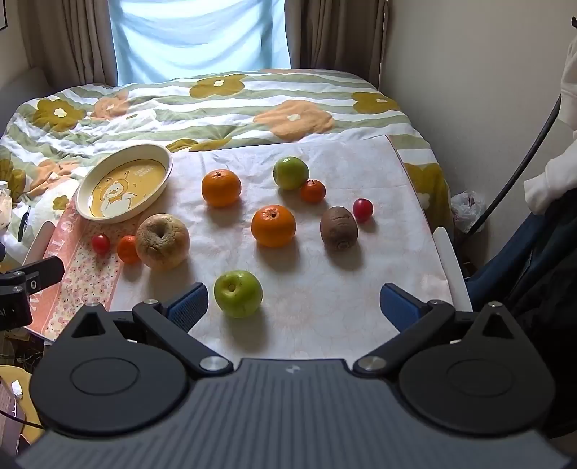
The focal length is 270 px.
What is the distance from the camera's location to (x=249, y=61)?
1.46 m

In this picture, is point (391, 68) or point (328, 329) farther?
point (391, 68)

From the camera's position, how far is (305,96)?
1058 millimetres

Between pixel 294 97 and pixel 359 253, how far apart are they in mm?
896

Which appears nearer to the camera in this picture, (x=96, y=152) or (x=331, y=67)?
(x=96, y=152)

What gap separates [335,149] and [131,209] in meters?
0.38

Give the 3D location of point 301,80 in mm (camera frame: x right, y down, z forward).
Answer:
(47, -666, 1147)

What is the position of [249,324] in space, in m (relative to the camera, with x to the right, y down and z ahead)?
(-0.047, 0.116, 0.286)

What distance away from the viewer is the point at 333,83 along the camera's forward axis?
3.823 feet

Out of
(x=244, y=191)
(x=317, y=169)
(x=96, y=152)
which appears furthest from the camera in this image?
(x=96, y=152)

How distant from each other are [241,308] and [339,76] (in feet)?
4.41

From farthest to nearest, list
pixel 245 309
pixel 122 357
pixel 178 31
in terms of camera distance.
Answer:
pixel 178 31 → pixel 245 309 → pixel 122 357

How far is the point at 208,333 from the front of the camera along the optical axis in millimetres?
276

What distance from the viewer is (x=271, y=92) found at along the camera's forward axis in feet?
3.48

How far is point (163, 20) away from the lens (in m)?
1.14

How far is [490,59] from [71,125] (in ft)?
5.69

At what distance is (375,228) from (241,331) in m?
0.23

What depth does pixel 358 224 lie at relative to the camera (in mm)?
385

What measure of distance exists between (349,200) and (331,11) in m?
1.34

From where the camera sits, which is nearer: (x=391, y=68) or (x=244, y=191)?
(x=244, y=191)

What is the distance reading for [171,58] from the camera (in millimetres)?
1332

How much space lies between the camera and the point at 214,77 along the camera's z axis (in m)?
1.16

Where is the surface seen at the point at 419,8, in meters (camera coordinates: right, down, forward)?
(0.580, -0.959, 0.819)
